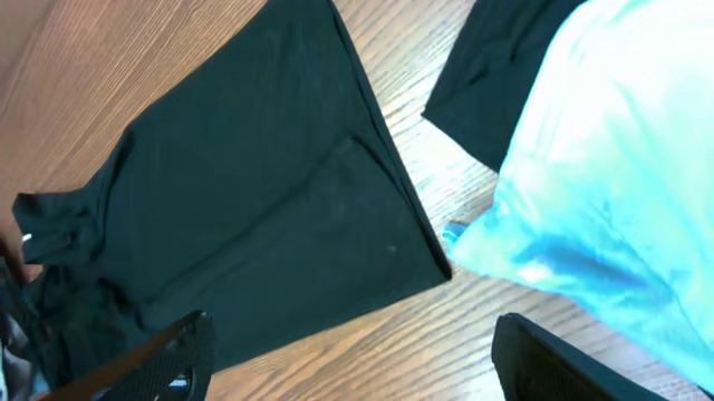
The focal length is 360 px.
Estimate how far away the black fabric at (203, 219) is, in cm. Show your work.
Actual span ≈ 29.9 cm
Edge pixels: (153, 105), (261, 352)
Span in pixels = √((261 - 153)² + (352 - 105)²) = 270 px
Depth = focal length × actual span / span in pixels = 360 × 29.9 / 270 = 39.9 cm
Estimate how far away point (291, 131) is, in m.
0.344
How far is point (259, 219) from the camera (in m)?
0.371
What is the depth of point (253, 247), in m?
0.376
